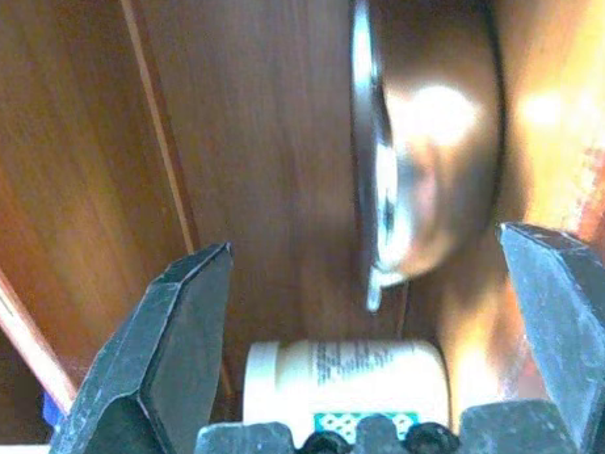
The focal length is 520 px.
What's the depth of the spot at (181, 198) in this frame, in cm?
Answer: Approx. 34.6 centimetres.
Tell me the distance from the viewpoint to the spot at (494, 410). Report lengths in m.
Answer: Approx. 0.066 metres.
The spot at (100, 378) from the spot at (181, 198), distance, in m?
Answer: Approx. 0.283 metres.
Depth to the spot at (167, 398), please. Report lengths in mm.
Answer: Approx. 75 millimetres.
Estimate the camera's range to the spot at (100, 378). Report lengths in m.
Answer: Approx. 0.072 metres.
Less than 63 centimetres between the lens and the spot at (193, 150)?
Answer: Yes.
